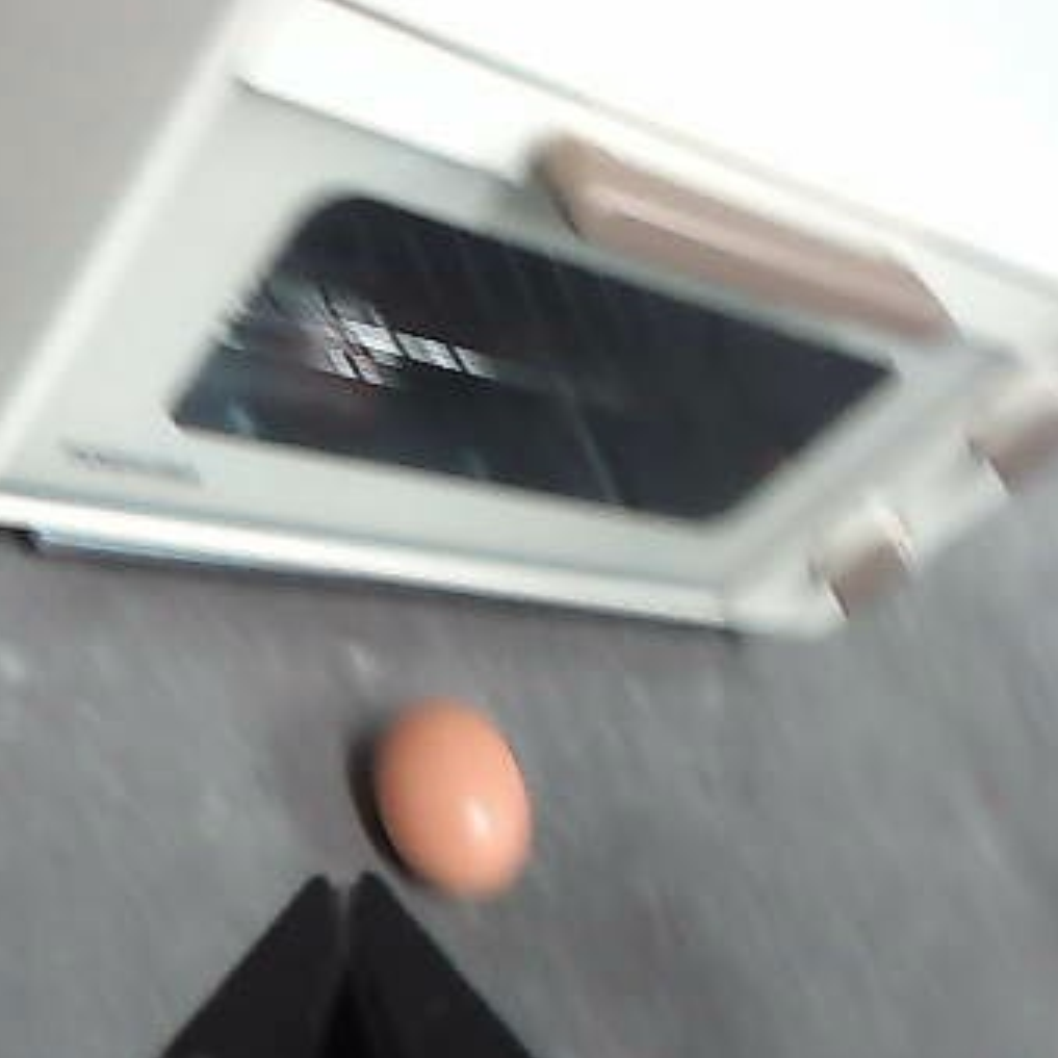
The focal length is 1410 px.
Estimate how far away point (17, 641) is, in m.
0.398
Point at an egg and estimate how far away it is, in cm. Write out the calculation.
Location: (450, 800)
Endpoints: (407, 710), (498, 891)
Span in the image = √((498 − 407)² + (891 − 710)²) = 203 px
True span ≈ 6.0 cm
Depth = focal length × true span ÷ span in the image = 1410 × 6.0 ÷ 203 = 41.7 cm
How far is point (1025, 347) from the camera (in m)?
0.449
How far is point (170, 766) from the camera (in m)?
0.400
